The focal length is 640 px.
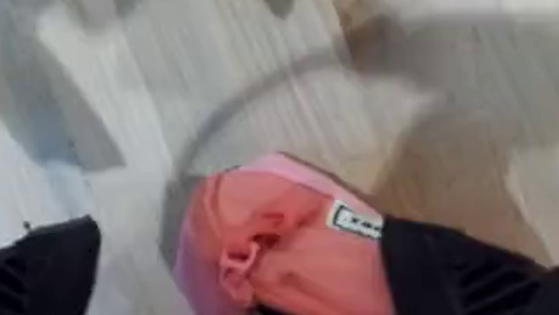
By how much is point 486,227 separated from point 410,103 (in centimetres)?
5.9

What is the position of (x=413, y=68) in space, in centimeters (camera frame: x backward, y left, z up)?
(-26.2, -5.3, 3.5)

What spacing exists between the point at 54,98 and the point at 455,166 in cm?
18.5

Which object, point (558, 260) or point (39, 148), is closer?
point (558, 260)

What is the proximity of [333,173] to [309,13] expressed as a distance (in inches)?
2.66

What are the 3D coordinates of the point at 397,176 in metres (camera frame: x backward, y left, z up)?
(-0.269, -0.049, -0.008)

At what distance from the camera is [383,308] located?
20.5cm

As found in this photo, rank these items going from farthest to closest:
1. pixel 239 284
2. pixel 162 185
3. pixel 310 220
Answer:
pixel 162 185 > pixel 310 220 > pixel 239 284

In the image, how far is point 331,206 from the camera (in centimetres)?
24.7

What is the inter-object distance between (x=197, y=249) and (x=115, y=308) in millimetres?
107

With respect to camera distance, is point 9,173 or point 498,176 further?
point 9,173

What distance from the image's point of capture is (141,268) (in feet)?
1.00

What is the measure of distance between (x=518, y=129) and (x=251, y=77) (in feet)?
0.36

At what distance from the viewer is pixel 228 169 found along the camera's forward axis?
11.25 inches

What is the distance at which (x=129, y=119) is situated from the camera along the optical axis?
0.962 feet

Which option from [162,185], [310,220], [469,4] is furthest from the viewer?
[162,185]

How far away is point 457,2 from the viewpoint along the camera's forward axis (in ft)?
0.83

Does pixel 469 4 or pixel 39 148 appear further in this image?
pixel 39 148

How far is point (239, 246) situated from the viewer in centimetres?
19.4

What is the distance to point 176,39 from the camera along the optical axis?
282mm

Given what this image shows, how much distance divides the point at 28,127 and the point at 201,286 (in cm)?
13.9

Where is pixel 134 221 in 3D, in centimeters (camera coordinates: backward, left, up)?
(-30.1, 7.0, -3.1)

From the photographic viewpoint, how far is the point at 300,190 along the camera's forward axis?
24.8 centimetres
